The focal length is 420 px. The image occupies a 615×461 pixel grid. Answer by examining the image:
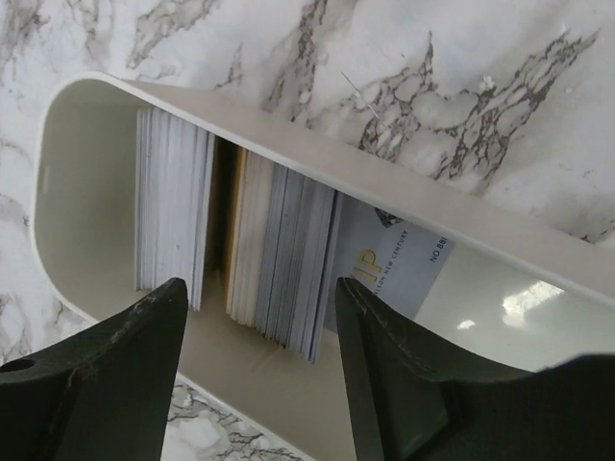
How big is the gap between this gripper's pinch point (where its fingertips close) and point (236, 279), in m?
0.035

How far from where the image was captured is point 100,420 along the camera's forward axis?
2.87 inches

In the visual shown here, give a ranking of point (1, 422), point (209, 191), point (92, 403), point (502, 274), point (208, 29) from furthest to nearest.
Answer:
point (208, 29), point (502, 274), point (209, 191), point (92, 403), point (1, 422)

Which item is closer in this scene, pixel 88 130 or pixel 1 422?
pixel 1 422

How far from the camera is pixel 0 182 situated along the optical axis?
29.4 centimetres

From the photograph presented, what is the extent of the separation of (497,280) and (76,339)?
0.166 m

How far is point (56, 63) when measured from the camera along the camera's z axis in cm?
25.0

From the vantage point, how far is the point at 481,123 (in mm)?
177

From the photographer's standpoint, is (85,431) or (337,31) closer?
(85,431)

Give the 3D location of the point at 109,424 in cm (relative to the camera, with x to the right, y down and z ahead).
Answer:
(-3.8, 3.7, 7.7)

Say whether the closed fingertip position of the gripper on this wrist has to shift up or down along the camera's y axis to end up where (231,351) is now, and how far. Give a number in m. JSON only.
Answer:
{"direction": "down", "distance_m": 0.030}

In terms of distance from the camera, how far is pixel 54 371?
0.215ft

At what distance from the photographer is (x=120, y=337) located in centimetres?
8.8

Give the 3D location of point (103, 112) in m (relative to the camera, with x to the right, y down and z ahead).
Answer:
(-0.086, -0.050, 0.170)

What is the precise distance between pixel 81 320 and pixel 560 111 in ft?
1.036

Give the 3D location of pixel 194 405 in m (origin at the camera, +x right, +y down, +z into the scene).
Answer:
(-0.076, 0.119, 0.275)

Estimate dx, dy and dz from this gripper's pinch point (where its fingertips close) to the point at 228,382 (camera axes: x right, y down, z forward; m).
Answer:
(-0.015, 0.038, 0.010)

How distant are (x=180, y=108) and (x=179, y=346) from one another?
0.077m

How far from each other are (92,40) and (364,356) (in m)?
0.240

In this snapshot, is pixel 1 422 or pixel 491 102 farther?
pixel 491 102

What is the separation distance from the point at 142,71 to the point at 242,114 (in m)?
0.092

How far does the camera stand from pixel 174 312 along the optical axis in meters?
0.125

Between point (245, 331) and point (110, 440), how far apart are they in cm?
10.6

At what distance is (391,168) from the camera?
7.03 inches

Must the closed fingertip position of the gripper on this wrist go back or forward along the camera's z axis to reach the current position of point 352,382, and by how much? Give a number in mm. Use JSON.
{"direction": "back", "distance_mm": 26}

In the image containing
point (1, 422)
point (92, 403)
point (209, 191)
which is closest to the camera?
point (1, 422)

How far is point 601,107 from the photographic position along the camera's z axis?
162 millimetres
